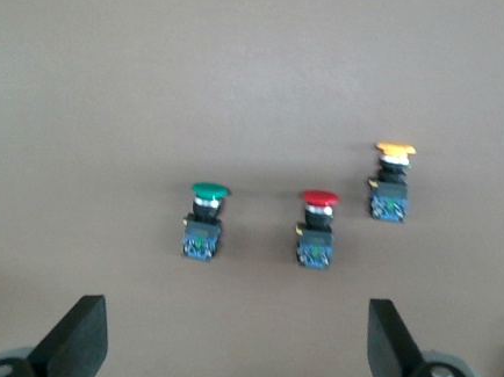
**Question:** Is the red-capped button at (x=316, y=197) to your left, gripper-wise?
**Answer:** nope

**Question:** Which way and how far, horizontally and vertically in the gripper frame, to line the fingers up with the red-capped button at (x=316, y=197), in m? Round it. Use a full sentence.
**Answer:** Move the gripper 0.06 metres to the right and 0.03 metres down.

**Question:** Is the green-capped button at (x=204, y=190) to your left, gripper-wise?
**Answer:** yep

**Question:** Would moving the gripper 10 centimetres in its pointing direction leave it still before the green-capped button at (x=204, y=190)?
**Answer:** yep

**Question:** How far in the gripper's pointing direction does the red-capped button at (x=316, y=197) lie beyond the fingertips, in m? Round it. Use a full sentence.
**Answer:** Depth-wise, along the approach, the red-capped button at (x=316, y=197) lies in front of the fingers by 0.31 metres.

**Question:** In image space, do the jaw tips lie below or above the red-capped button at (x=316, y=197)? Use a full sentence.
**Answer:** The jaw tips appear below the red-capped button at (x=316, y=197) in the shot.

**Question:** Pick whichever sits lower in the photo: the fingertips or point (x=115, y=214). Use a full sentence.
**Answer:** The fingertips are lower in the photo.

